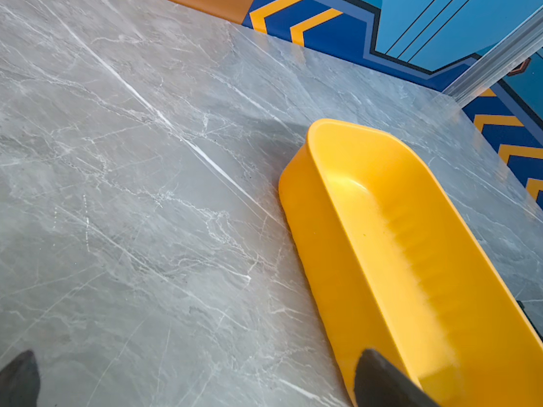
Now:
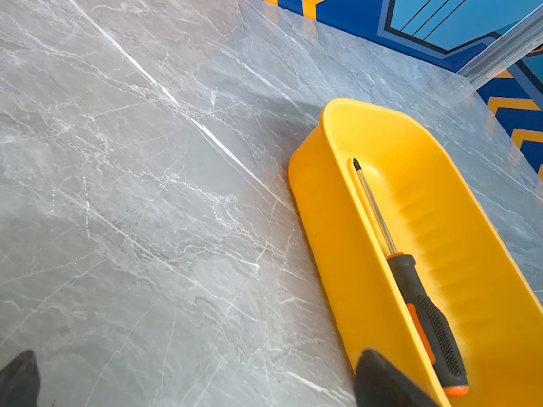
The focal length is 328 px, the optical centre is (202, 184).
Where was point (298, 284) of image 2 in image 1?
[289, 294]
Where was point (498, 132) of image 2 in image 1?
[484, 148]
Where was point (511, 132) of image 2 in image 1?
[497, 147]
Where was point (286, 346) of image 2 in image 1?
[278, 354]
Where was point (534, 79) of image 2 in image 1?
[516, 96]
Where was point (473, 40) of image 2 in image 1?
[456, 61]
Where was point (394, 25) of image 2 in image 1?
[379, 49]
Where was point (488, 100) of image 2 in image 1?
[473, 117]
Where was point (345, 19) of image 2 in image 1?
[331, 44]
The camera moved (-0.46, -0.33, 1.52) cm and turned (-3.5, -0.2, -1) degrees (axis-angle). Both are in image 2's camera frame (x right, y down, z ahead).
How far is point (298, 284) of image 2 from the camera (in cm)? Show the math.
Match in image 1: (289, 294)
Lens distortion: small, but non-square pixels can throw off triangulation
Depth by eye ≈ 24.3 cm
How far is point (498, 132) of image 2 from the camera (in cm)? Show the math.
Match in image 1: (484, 148)
Lens distortion: small
Without the rotation = (484, 148) rotated by (3.5, 0.2, 1) degrees = (489, 132)
Disparity in x = 489 - 498 = -9 px, too small to triangulate
Depth by eye ≈ 61.8 cm
